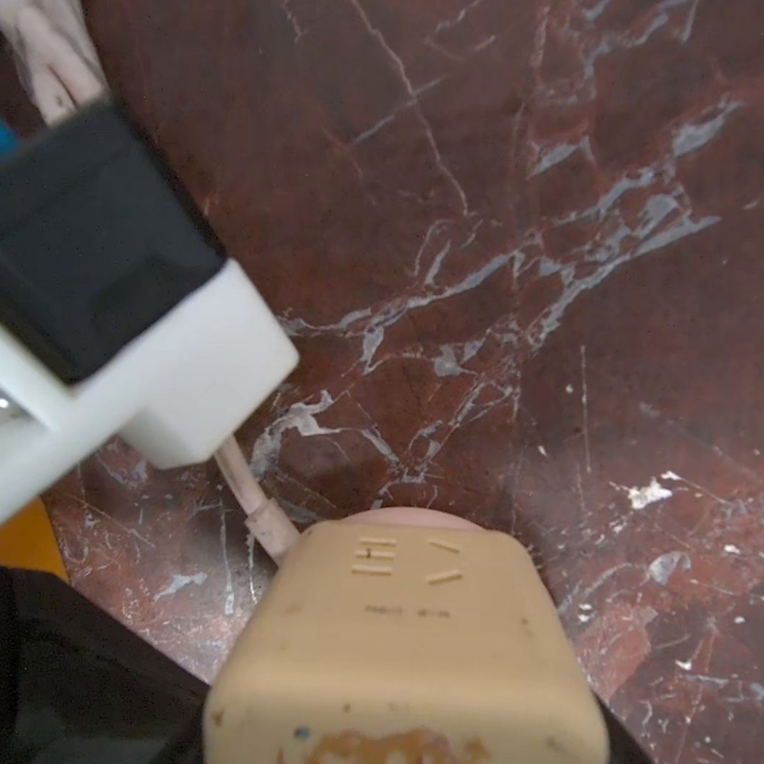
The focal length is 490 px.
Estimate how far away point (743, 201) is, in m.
0.129
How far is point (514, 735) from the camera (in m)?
0.065
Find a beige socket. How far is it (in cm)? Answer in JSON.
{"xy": [403, 722], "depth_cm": 6.5}
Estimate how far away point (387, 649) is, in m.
0.073
